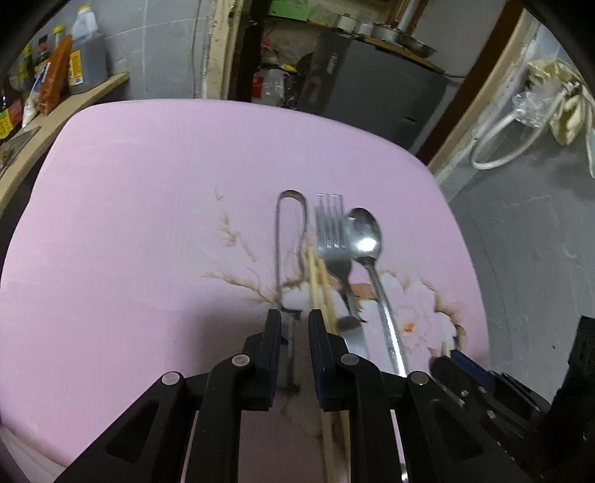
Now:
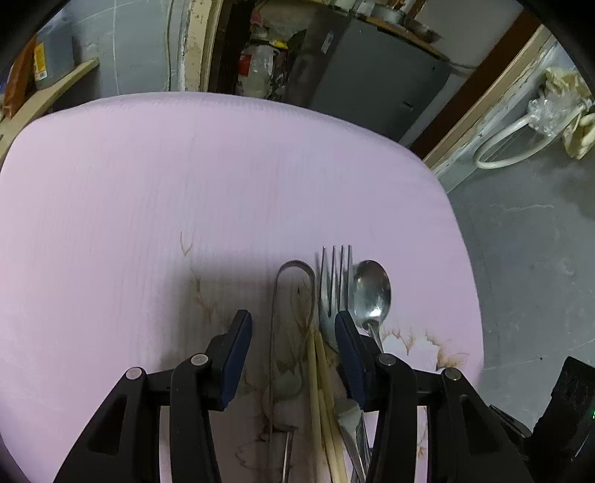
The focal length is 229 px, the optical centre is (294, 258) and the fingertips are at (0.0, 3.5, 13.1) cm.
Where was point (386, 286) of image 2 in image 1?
[377, 229]
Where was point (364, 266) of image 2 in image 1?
[357, 212]
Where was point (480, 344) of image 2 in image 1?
[478, 299]
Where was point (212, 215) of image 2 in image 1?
[239, 176]
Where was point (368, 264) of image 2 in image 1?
[360, 211]
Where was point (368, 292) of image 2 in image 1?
[362, 233]
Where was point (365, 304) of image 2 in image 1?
[360, 241]
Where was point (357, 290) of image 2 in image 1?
[351, 230]
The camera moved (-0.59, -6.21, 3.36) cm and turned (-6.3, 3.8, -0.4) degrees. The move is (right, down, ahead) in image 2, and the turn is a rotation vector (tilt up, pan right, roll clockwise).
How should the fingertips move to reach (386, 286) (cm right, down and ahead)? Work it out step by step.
In image 1: (377, 229)
Lens distortion: small
Without the rotation = (377, 229) rotated by (6.3, -3.8, 0.4) degrees = (362, 204)
Parallax in y = 204 - 286 = -82 px
Pixels from centre = 204 - 258 = -54 px
Depth = (focal length * move down - pixels from centre * move ahead) / parallax = (229 * (-6.21) - (-54) * 3.36) / (-82) = (-1422.09 - (-181.44)) / (-82) = -1240.65 / (-82) = 15.1 cm
Right of the camera ≈ 6.5 cm
Down from the camera ≈ 2.0 cm
From the fingertips = (right, down, depth) - fingertips = (6.5, 2.0, 15.1) - (0.0, 3.5, 13.1) = (6.5, -1.5, 2.0) cm
Between the fingers? no
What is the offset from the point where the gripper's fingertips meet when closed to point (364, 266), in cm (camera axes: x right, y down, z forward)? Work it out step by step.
In image 1: (357, 212)
Lens distortion: small
Without the rotation = (357, 212) rotated by (6.3, -3.8, 0.4) degrees = (343, 186)
Parallax in y = 186 - 266 = -80 px
Pixels from centre = 186 - 258 = -72 px
Depth = (focal length * move down - pixels from centre * move ahead) / parallax = (229 * (-6.21) - (-72) * 3.36) / (-80) = (-1422.09 - (-241.92)) / (-80) = -1180.17 / (-80) = 14.8 cm
Right of the camera ≈ 4.7 cm
Down from the camera ≈ 0.5 cm
From the fingertips = (right, down, depth) - fingertips = (4.7, 0.5, 14.8) - (0.0, 3.5, 13.1) = (4.7, -3.0, 1.7) cm
Between the fingers? no
